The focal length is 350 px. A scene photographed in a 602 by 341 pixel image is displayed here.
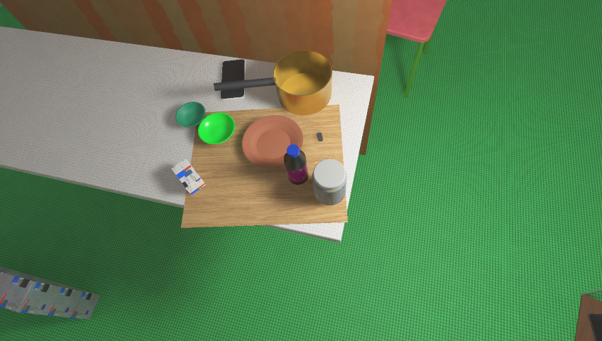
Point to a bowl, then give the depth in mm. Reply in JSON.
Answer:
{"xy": [216, 128], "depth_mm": 1035}

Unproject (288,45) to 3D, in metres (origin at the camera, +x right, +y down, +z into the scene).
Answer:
(-0.048, -0.487, 1.347)

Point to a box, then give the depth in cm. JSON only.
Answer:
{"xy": [188, 176], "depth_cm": 92.2}

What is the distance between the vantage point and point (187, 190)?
0.916 meters

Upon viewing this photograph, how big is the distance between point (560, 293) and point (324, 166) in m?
1.443

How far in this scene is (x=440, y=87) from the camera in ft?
6.947

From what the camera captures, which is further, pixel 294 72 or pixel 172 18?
pixel 172 18

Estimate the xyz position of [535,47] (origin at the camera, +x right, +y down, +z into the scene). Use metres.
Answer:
(1.485, -0.779, 2.193)

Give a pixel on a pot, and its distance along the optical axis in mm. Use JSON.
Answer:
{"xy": [295, 80], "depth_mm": 1091}

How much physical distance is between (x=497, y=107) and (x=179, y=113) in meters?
1.803

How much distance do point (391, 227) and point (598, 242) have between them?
0.959 metres

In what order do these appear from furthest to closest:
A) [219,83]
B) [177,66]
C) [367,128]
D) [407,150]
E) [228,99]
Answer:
[407,150]
[367,128]
[177,66]
[228,99]
[219,83]

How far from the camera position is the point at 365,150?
1904 mm

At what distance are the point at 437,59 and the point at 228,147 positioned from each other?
5.729ft

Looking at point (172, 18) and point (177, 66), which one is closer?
point (177, 66)

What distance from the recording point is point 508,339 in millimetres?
1494

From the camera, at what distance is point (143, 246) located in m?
1.822

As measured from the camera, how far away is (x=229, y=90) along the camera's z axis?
109.1 centimetres

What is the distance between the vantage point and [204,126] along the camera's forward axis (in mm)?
1027

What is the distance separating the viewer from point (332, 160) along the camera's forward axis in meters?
0.832

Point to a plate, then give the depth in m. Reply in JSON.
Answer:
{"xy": [270, 140], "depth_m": 1.000}
